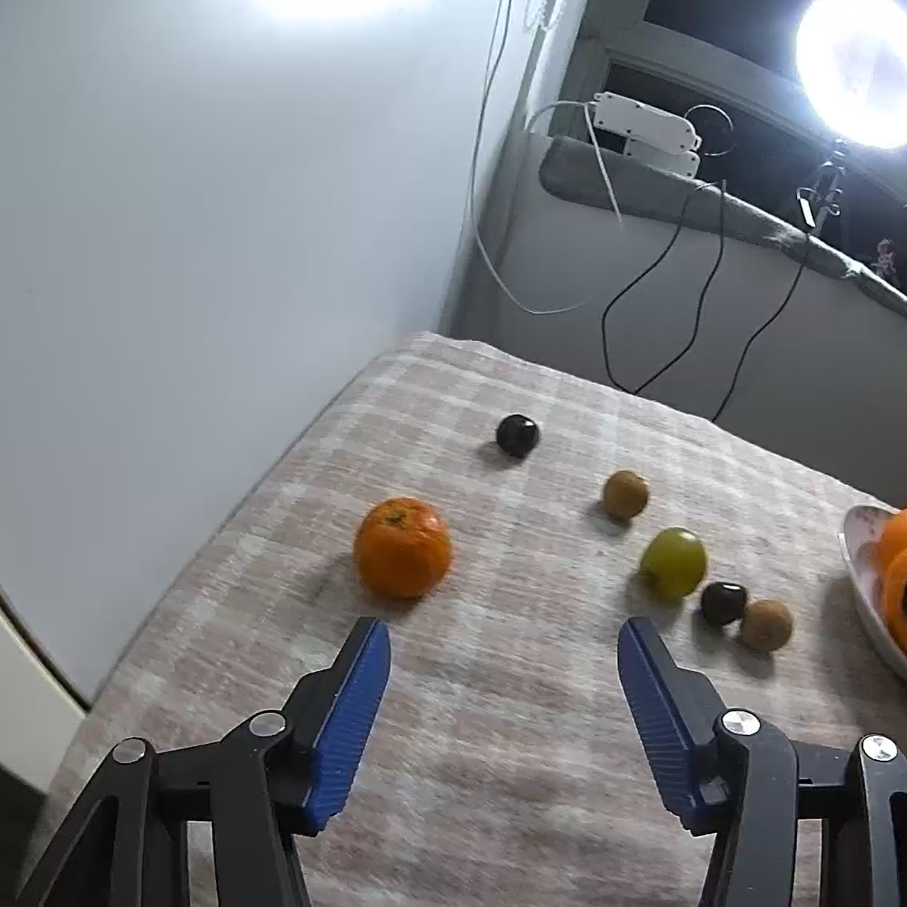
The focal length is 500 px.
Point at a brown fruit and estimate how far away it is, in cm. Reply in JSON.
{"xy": [626, 493], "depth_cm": 25.1}
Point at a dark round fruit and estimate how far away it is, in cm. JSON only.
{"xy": [516, 435], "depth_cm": 27.3}
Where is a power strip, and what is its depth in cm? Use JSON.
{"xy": [648, 128], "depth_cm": 46.2}
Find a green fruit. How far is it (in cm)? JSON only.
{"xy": [672, 562], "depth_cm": 21.3}
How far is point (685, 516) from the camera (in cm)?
27.8
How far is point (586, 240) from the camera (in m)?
0.54
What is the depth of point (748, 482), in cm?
32.7
